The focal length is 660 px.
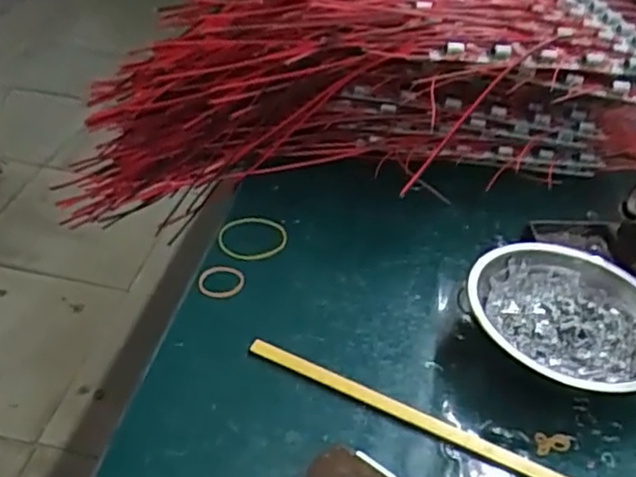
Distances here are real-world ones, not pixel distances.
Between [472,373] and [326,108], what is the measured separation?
0.277 m

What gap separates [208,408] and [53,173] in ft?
5.547

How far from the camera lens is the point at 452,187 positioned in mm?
602

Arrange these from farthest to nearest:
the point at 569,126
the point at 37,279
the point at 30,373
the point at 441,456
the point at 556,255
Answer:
1. the point at 37,279
2. the point at 30,373
3. the point at 569,126
4. the point at 556,255
5. the point at 441,456

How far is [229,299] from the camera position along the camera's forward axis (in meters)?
0.447

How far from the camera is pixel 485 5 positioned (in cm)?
54.8

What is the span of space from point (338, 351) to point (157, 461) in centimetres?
12.5

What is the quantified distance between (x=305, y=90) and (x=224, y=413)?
273 mm

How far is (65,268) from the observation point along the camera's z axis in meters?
1.541

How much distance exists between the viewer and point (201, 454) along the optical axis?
0.356m

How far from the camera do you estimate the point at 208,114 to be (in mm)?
551

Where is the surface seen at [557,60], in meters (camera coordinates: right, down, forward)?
(0.181, -0.135, 0.500)

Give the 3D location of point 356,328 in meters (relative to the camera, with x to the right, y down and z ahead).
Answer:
(0.025, 0.059, 0.433)

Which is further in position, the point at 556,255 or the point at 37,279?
the point at 37,279

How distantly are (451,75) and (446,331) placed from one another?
0.640 ft

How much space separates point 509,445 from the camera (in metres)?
0.374

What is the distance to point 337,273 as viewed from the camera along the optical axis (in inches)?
18.64

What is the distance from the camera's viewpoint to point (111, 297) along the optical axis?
149.2 cm

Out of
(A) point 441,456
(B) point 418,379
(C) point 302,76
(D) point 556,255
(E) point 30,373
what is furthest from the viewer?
(E) point 30,373

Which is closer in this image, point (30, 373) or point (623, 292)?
point (623, 292)

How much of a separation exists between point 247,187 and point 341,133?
9.6cm

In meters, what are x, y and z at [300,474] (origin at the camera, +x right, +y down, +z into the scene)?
(-0.009, 0.124, 0.347)

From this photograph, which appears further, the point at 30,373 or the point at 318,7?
the point at 30,373
